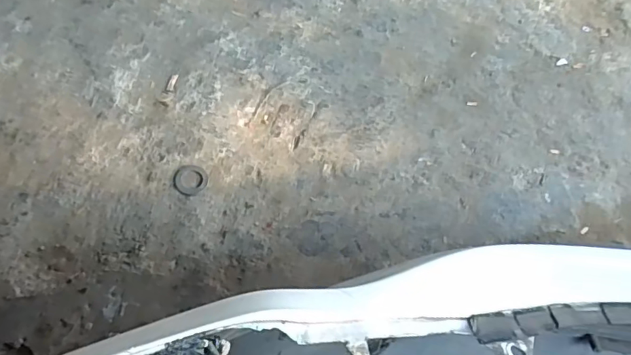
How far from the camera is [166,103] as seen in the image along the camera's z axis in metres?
0.767

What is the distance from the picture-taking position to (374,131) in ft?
2.394

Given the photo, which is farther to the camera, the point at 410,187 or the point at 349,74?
the point at 349,74

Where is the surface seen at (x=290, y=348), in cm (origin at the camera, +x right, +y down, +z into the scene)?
(-2.2, 15.7, 46.0)

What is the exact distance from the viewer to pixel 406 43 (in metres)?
0.829

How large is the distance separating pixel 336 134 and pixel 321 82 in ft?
0.357

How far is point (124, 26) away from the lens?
84.1cm

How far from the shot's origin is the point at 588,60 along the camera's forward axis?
82.2 cm

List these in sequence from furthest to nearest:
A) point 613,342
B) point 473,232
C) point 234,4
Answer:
1. point 234,4
2. point 473,232
3. point 613,342

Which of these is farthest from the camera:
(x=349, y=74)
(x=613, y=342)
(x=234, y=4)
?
(x=234, y=4)

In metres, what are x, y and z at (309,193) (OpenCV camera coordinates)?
(-0.008, 0.022, 0.678)

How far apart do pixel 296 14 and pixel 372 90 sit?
0.206 meters

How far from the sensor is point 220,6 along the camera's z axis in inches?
34.63

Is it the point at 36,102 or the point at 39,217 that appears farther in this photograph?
the point at 36,102

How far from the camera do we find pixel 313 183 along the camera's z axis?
68.6cm

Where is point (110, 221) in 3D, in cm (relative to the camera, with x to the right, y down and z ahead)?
(-27.1, 5.8, 66.5)

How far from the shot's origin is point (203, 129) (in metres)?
0.727

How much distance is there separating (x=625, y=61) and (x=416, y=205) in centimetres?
46.0

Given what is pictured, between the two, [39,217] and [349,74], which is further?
[349,74]

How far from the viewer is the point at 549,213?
66.0 cm

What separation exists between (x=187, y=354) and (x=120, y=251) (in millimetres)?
503

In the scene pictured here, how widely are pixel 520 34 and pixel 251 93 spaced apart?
0.467m

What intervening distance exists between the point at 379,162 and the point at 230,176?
208mm
